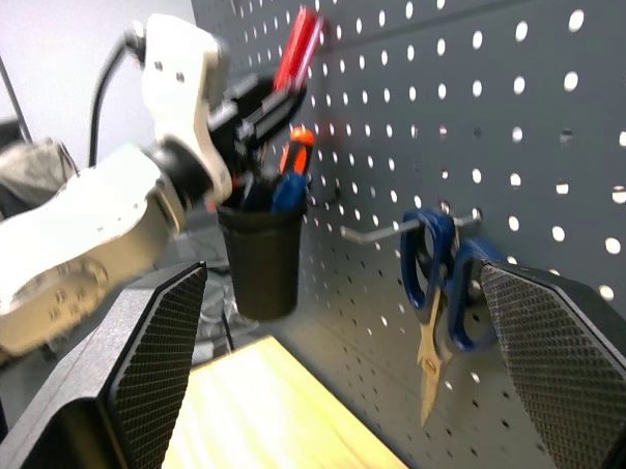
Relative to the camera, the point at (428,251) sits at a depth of 25.2 cm.
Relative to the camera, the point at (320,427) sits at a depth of 45.4 cm.
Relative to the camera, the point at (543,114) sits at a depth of 18.0 cm.
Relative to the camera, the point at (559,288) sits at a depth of 8.1 cm.
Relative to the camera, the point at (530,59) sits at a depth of 17.8 cm.
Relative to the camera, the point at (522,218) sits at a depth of 20.2 cm.
